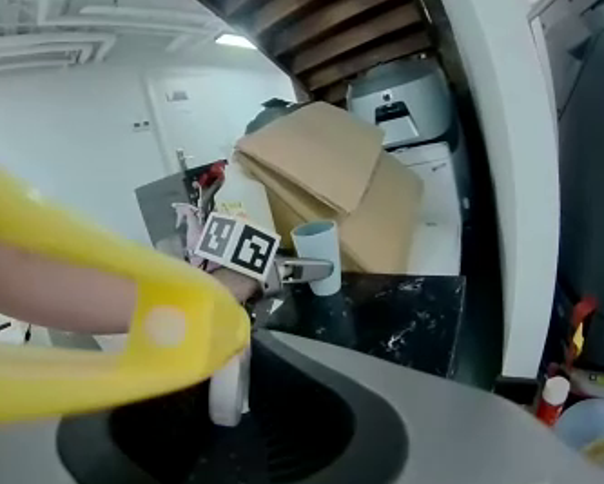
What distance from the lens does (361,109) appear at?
4.488 feet

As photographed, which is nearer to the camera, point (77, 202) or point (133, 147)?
point (77, 202)

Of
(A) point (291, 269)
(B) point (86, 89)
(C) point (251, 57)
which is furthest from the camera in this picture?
(C) point (251, 57)

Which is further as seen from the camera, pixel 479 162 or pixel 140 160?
pixel 140 160

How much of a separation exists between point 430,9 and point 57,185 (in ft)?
11.080

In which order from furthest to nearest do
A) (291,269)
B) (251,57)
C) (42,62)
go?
(251,57) > (42,62) > (291,269)

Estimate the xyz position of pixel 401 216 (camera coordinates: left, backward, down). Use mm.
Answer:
(-266, -731, -63)

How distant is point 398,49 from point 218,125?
2242 mm

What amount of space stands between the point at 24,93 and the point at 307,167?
8.954ft

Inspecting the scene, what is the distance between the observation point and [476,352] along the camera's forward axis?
33.83 inches

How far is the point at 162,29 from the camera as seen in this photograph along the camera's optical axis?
76.46 inches

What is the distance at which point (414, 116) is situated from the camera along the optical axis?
1.237m

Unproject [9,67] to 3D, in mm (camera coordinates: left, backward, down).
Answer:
(2352, -1162, -1380)

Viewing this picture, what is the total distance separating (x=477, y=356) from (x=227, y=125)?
11.175 feet

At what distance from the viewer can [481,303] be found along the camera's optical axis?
1.053 metres

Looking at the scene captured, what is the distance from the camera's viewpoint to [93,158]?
1.984m

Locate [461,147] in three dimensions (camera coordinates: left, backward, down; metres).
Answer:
(-0.808, -1.266, -0.438)

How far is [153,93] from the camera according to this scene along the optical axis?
7.867ft

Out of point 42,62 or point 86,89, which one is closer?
point 42,62

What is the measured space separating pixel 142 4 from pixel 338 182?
8.595 ft

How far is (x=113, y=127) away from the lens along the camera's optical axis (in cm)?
210.1

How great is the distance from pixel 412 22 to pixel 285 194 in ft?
6.471

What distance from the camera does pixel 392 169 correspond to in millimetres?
839
